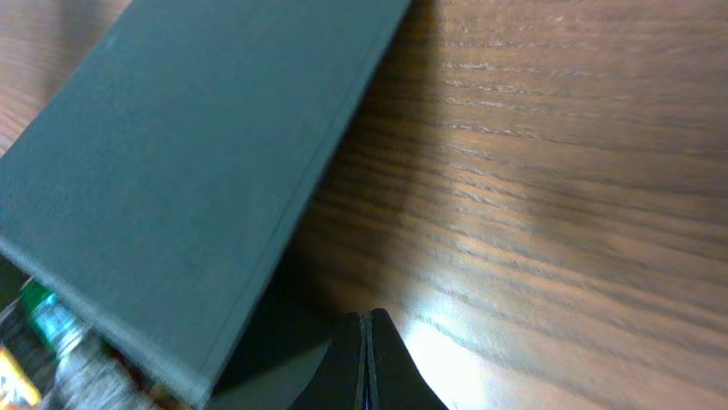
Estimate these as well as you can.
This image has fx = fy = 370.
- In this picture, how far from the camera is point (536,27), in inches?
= 5.2
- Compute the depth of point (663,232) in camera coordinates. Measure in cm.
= 11.6
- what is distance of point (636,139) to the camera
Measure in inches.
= 4.7
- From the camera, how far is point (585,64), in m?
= 0.126
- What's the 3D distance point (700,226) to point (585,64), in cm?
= 6.2
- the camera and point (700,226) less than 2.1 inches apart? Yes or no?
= no
